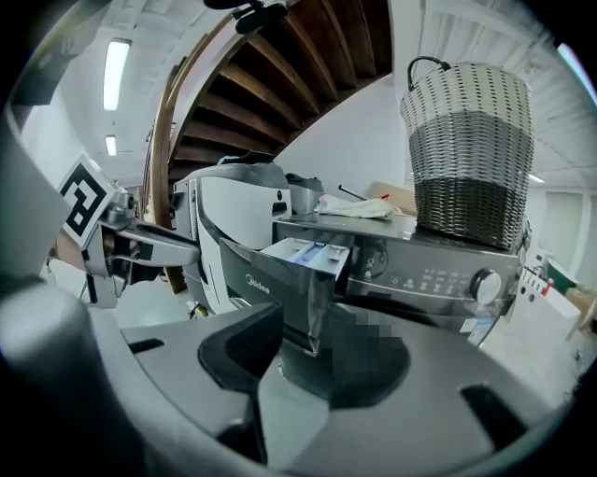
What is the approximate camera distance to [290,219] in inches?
14.28

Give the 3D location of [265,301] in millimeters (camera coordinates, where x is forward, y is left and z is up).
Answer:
(175, 43, -83)

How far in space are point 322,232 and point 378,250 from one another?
0.400 ft

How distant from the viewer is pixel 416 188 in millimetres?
350

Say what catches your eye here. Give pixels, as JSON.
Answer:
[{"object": "nearby washing machine", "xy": [438, 272]}]

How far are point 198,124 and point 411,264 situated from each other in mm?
1602

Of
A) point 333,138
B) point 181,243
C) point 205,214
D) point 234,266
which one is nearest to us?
point 181,243

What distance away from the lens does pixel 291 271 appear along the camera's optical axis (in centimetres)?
14.2

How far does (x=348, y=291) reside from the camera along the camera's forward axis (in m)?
0.268

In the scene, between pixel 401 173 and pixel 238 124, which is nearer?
pixel 238 124

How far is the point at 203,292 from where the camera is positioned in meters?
0.722

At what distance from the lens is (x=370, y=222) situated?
36.5 centimetres

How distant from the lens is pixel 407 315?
211mm

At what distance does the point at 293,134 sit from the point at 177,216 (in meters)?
1.621

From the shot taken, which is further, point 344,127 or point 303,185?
point 344,127

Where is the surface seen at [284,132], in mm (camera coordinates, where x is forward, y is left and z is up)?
(1533, 187, 1364)

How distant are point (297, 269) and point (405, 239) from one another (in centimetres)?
19.5

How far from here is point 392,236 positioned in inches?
8.48
